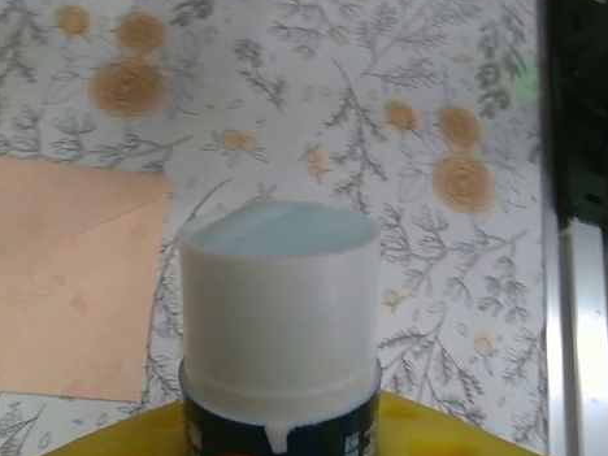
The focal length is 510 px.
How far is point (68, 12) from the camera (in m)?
0.294
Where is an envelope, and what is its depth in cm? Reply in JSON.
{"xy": [4, 272], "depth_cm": 23.1}
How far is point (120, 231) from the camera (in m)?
0.249
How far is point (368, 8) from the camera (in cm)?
34.0
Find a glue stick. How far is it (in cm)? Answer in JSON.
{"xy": [282, 376], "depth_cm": 5.3}
